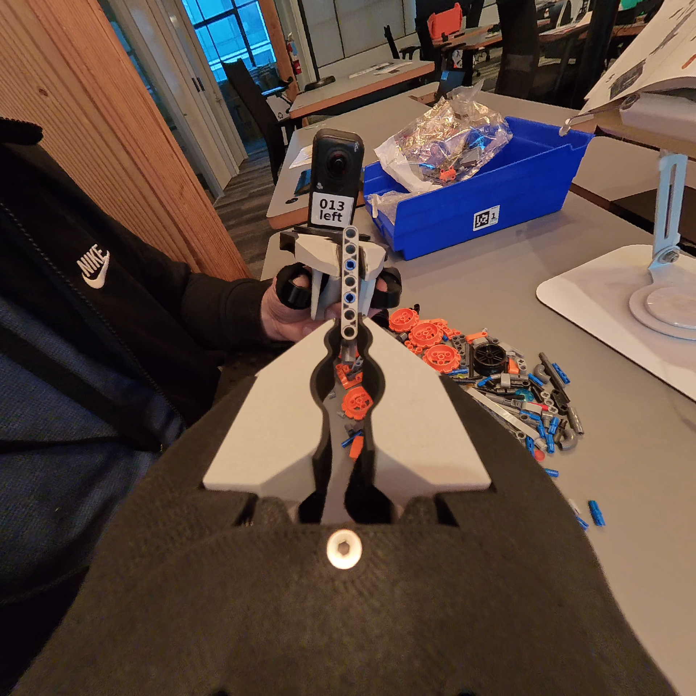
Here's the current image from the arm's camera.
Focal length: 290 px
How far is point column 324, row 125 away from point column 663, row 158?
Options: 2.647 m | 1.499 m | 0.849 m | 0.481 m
1.499 m
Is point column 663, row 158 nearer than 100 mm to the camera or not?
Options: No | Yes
No
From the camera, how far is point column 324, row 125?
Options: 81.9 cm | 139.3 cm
139.3 cm
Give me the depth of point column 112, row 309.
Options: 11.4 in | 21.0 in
11.4 in
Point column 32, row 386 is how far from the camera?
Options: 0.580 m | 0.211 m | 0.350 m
0.211 m
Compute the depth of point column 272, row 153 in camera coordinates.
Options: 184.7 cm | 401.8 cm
184.7 cm
